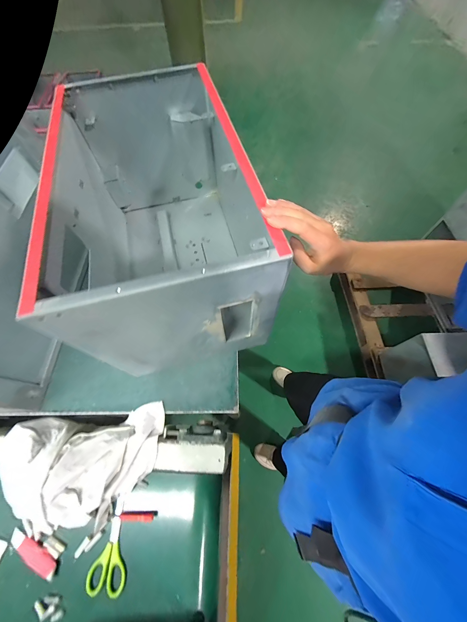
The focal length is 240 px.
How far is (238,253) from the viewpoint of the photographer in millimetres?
663

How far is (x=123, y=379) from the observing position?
52.2 centimetres

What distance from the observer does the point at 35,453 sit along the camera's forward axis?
43.1cm

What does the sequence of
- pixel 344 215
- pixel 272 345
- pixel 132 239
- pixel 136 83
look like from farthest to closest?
pixel 344 215 > pixel 272 345 > pixel 132 239 > pixel 136 83

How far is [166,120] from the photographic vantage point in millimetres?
576

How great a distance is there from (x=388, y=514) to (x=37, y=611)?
546 millimetres

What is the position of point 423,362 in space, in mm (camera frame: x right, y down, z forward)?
(700, 190, 873)

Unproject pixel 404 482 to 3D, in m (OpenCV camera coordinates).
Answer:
(0.134, 0.134, 0.185)

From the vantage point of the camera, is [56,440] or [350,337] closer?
[56,440]

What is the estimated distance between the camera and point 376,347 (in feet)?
3.781

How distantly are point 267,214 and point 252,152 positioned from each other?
2.069 metres

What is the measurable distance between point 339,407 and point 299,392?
0.278 m

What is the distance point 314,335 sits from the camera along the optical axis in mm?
1307

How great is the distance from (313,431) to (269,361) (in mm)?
846

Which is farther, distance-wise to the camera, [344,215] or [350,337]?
[344,215]

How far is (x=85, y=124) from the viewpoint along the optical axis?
0.537m

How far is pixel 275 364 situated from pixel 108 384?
0.869m

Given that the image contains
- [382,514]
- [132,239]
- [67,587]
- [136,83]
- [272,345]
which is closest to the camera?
[382,514]

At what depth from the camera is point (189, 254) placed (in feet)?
2.195

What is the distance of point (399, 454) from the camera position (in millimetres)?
200

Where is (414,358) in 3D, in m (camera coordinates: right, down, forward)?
(0.696, 0.183, 0.913)

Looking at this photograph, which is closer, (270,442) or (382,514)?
(382,514)

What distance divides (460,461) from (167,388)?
0.447 metres
